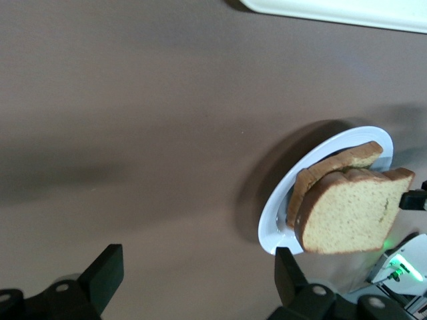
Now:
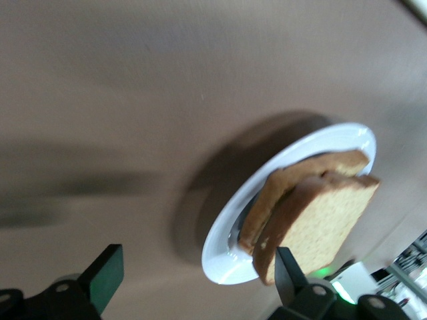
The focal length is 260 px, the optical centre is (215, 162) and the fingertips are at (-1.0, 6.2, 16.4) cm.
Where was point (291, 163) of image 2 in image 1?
[314, 162]
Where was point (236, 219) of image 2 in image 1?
[279, 206]
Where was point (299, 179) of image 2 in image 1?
[321, 174]
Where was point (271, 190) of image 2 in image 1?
[300, 184]
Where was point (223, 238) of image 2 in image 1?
[272, 220]
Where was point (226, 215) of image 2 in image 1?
[271, 204]
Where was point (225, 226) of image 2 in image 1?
[272, 212]
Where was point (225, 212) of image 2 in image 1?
[270, 202]
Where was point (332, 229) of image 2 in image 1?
[364, 214]
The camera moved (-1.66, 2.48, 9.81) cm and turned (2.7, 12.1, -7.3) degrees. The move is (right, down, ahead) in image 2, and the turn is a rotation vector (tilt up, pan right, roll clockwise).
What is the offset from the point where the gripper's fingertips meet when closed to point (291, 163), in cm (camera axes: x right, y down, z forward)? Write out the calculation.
Same point in image 1: (314, 162)
Lens distortion: small
Without the rotation = (314, 162) rotated by (-2.7, -12.1, 7.3) degrees = (254, 182)
Shift in x = 254 - 291 = -37 px
Pixels from centre = 254 - 215 = 39 px
Depth = (focal length * move right - pixels from centre * move ahead) / shift = (260 * (-1.66) - 39 * 9.81) / (-37) = (-431.6 - 382.59) / (-37) = -814.19 / (-37) = 22.0 cm
Right of the camera = (x - centre x) * depth / focal length = (291 - 215) * 22.0 / 260 = 6.4 cm
Down from the camera = (y - centre y) * depth / focal length = (163 - 162) * 22.0 / 260 = 0.1 cm
Offset = (right, down, depth) - fingertips = (6.4, 0.1, 22.0) - (-1.0, 6.2, 16.4) = (7.4, -6.1, 5.6) cm
Is that point where the fingertips would close? no
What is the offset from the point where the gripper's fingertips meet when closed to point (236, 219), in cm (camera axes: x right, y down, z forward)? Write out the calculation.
Same point in image 1: (279, 206)
Lens distortion: small
Without the rotation = (279, 206) rotated by (-2.7, -12.1, 7.3) degrees = (217, 222)
Shift in x = 217 - 236 = -19 px
Pixels from centre = 217 - 215 = 2 px
Depth = (focal length * move right - pixels from centre * move ahead) / shift = (260 * (-1.66) - 2 * 9.81) / (-19) = (-431.6 - 19.62) / (-19) = -451.22 / (-19) = 23.7 cm
Right of the camera = (x - centre x) * depth / focal length = (236 - 215) * 23.7 / 260 = 1.9 cm
Down from the camera = (y - centre y) * depth / focal length = (219 - 162) * 23.7 / 260 = 5.2 cm
Offset = (right, down, depth) - fingertips = (1.9, 5.2, 23.7) - (-1.0, 6.2, 16.4) = (2.9, -1.0, 7.3) cm
Is that point where the fingertips would close? no
